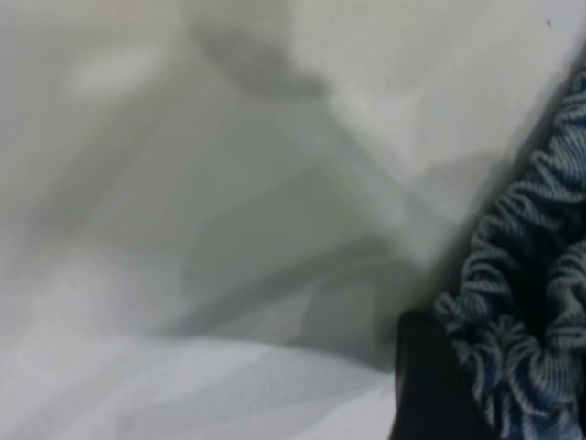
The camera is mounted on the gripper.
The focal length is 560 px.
**Question:** Need depth of the spot at 298,206 from the camera.
**Answer:** about 10.3 centimetres

**Question:** Need depth of the spot at 406,405 from the camera.
**Answer:** about 8.8 centimetres

**Question:** Need depth of the spot at 63,306 from the camera.
**Answer:** about 9.0 centimetres

**Question:** Need depth of the spot at 282,416 from the camera.
**Answer:** about 13.0 centimetres

**Question:** Need depth of the spot at 399,252 from the camera.
**Answer:** about 12.3 centimetres

**Question:** Need depth of the spot at 125,184 from the camera.
**Answer:** about 8.6 centimetres

**Question:** How far away from the viewer does the spot at 528,64 sit?
**Answer:** about 11.5 centimetres

**Question:** If you measured straight from the spot at 125,184 to the spot at 399,252 with a ruler, what would you get?
**Answer:** about 6.2 centimetres

